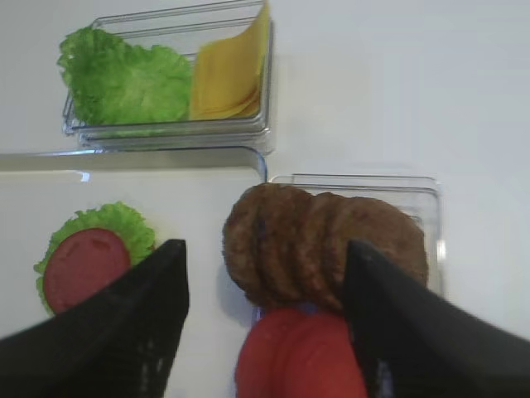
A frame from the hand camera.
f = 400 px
For the fingertips, which is closer: the rough brown patty at x=311, y=235 or the lettuce at x=122, y=83?
1. the lettuce
2. the rough brown patty
=> 2. the rough brown patty
